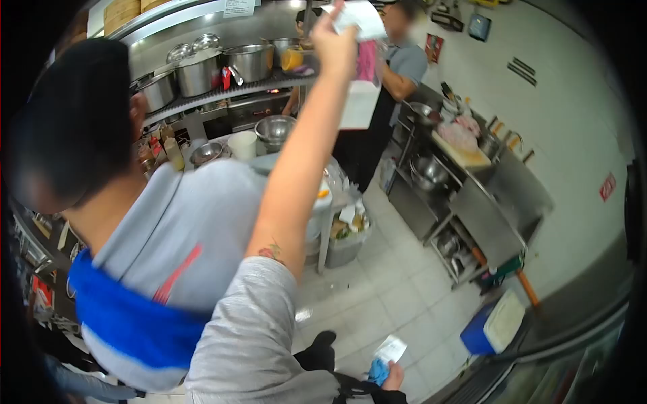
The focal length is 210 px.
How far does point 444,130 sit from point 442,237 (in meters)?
0.96

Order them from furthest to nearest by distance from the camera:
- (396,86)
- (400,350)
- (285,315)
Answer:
(396,86)
(400,350)
(285,315)

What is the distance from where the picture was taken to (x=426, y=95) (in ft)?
5.11

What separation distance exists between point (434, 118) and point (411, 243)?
3.287ft

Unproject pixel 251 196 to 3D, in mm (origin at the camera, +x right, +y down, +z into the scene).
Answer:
(-108, -21, 290)

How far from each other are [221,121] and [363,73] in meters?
1.60

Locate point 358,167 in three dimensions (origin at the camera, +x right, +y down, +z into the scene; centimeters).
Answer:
(26.8, -35.0, 160.8)

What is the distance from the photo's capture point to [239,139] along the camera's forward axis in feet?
2.90

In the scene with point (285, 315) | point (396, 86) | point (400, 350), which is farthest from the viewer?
point (396, 86)

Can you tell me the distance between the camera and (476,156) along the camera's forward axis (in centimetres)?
109.6

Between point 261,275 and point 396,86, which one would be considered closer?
point 261,275

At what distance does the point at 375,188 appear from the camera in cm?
206.8

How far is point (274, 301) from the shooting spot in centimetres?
19.2

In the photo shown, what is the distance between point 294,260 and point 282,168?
11.7 cm

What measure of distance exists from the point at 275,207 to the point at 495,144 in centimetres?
171.6

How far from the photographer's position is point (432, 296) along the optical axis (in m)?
1.29

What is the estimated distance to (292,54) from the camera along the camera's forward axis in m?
0.48

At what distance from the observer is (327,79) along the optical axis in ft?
0.75

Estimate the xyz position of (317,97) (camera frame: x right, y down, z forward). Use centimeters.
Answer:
(-1.0, -14.6, 23.8)

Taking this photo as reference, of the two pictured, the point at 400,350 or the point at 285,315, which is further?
the point at 400,350

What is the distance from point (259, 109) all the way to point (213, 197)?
1.93m

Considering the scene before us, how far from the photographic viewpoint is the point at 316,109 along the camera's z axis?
0.791 ft
